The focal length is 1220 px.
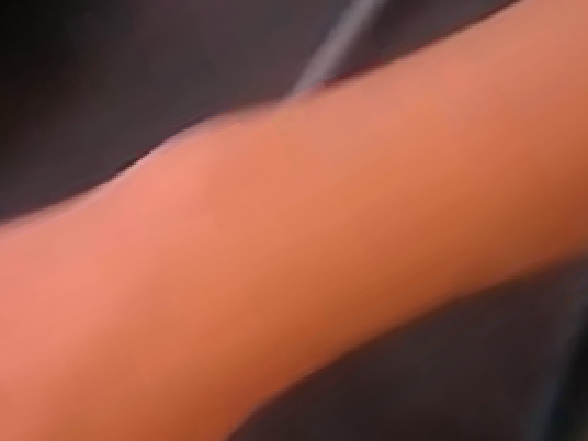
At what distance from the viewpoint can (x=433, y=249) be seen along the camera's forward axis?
27.1 centimetres

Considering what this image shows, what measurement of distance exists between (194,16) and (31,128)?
0.081m

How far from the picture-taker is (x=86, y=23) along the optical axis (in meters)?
0.487

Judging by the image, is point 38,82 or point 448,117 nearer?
point 448,117

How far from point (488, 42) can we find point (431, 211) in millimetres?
44

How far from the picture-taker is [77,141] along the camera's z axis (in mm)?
473

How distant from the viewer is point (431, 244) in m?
0.270

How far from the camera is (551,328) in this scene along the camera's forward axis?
38.8cm

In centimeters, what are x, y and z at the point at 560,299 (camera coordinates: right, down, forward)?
(8.3, 2.5, 38.8)

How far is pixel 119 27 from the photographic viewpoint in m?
0.488

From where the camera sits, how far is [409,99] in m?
0.275

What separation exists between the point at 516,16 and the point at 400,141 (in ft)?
0.145

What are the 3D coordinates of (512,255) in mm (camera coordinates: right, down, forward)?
(48, 8, 273)

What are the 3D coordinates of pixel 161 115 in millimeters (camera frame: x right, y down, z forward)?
(-53, -42, 487)

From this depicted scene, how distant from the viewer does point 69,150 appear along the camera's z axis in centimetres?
47.1

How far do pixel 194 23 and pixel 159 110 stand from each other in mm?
40

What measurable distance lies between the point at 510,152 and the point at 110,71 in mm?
247

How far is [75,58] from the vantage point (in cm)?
48.2

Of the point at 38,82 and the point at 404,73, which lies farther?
the point at 38,82
